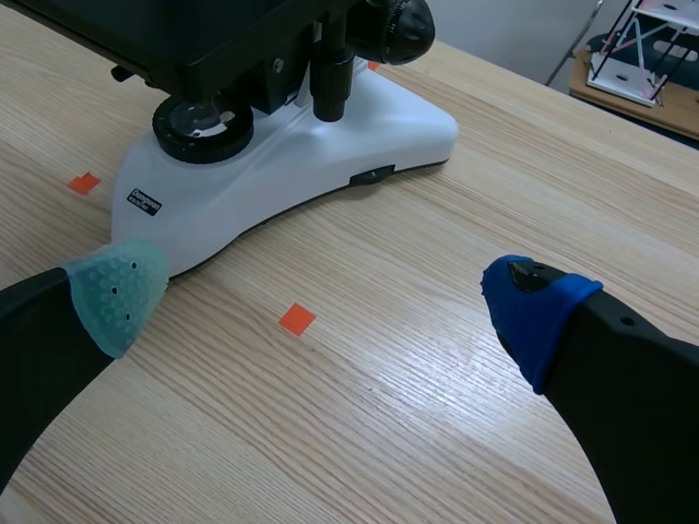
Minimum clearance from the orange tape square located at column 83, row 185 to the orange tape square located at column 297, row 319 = 7.7 inches
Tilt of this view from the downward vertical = 32°
